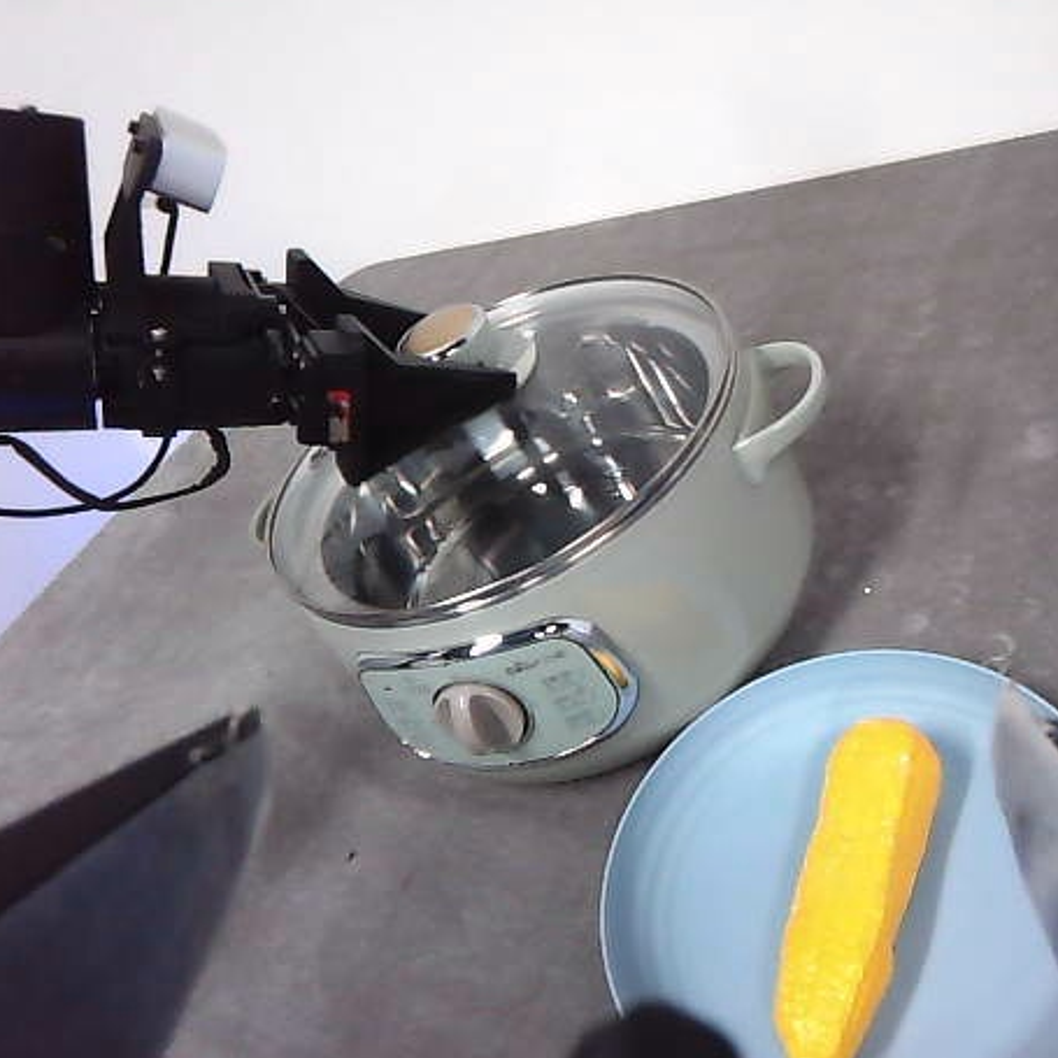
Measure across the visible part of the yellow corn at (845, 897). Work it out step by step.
True size ≈ 3.7 cm
Endpoints: (798, 885), (904, 913)
Apparent size = √((904 − 798)² + (913 − 885)²) = 110 px
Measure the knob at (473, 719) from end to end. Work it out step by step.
True size ≈ 3.9 cm
Endpoints: (438, 719), (526, 719)
Apparent size = 526 − 438 = 88 px
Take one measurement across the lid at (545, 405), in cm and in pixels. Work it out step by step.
True size ≈ 23.6 cm
Endpoints: (297, 597), (695, 290)
Apparent size = √((695 − 297)² + (597 − 290)²) = 503 px
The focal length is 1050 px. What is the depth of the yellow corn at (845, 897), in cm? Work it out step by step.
Distance from the camera = focal length × true size / apparent size = 1050 × 3.7 / 110 = 35.3 cm
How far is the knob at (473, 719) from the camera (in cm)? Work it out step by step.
Distance from the camera = focal length × true size / apparent size = 1050 × 3.9 / 88 = 46.5 cm
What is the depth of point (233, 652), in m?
0.702
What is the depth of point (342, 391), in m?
0.420
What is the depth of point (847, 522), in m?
0.558
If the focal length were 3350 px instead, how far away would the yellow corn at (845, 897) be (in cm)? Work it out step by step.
Distance from the camera = focal length × true size / apparent size = 3350 × 3.7 / 110 = 112.7 cm
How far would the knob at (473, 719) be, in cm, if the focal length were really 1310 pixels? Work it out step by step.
Distance from the camera = focal length × true size / apparent size = 1310 × 3.9 / 88 = 58.1 cm
